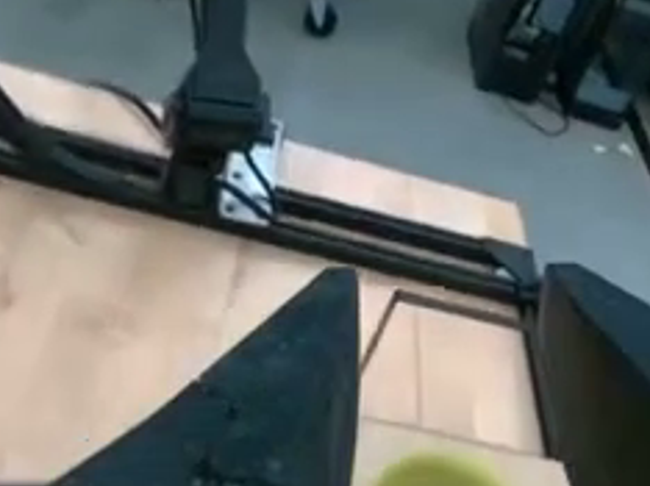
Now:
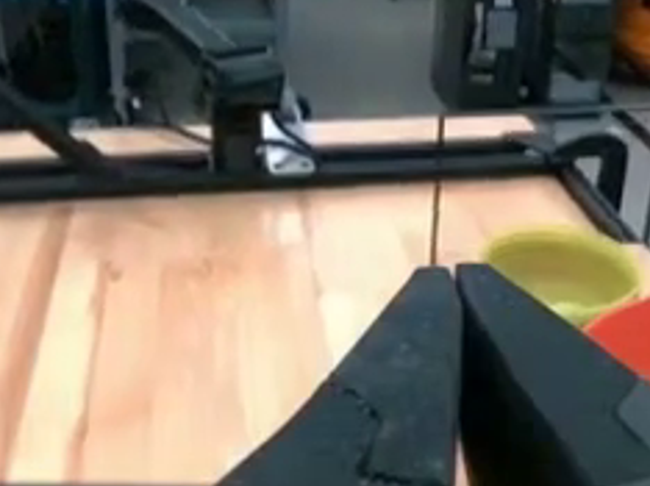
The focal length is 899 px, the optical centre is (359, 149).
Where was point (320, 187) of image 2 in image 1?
[269, 244]
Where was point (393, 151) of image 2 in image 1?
[361, 221]
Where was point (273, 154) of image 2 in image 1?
[228, 196]
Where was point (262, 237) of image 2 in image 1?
[180, 297]
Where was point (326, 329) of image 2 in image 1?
hidden
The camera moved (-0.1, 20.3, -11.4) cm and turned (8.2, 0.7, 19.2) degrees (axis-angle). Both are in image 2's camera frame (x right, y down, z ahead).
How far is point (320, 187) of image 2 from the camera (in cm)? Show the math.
Match in image 1: (269, 244)
Lens distortion: small
Corrected for the turn = (269, 244) rotated by (-8.2, -0.7, -19.2) degrees = (315, 402)
Disparity in y = 402 - 187 = 215 px
Pixels from centre = 402 - 149 = 253 px
Depth = (focal length * move down - pixels from centre * move ahead) / disparity = (899 * 20.3 - 253 * (-11.4)) / 215 = (18249.7 - (-2884.2)) / 215 = 21133.9 / 215 = 98.3 cm
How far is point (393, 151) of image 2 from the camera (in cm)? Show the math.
Match in image 1: (361, 221)
Lens distortion: small
Corrected for the turn = (361, 221) rotated by (-8.2, -0.7, -19.2) degrees = (396, 347)
Disparity in y = 347 - 151 = 196 px
Pixels from centre = 347 - 149 = 198 px
Depth = (focal length * move down - pixels from centre * move ahead) / disparity = (899 * 20.3 - 198 * (-11.4)) / 196 = (18249.7 - (-2257.2)) / 196 = 20506.9 / 196 = 104.6 cm
